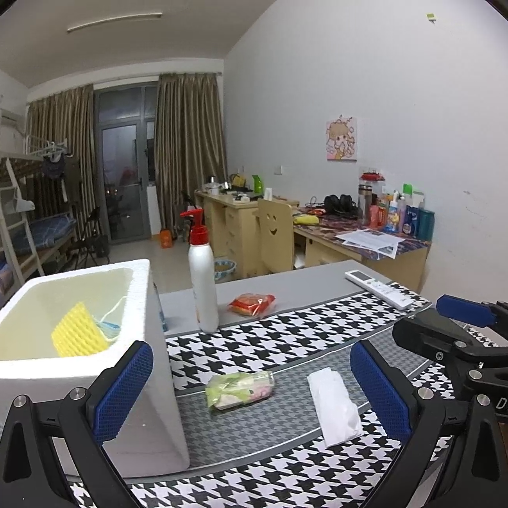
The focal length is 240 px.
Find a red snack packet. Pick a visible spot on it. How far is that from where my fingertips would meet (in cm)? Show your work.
Where the fingertips would meet: at (250, 335), depth ≈ 13.1 cm
Red snack packet: at (252, 304), depth ≈ 43.6 cm
Ahead = object depth − fingertip depth = 43.6 − 13.1 = 30.5 cm
Right of the fingertips ≈ 0.2 cm
Down from the fingertips ≈ 2.3 cm
Distance = √(ahead² + right² + down²) = √(30.5² + 0.2² + 2.3²) = 30.6 cm
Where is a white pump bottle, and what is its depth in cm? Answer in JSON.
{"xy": [203, 281], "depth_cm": 35.4}
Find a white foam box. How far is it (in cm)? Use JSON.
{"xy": [60, 370], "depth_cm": 9.7}
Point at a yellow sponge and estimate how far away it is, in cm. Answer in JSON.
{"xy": [77, 331], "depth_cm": 18.0}
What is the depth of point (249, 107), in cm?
247.8
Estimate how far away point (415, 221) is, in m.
0.969
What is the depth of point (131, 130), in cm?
296.0
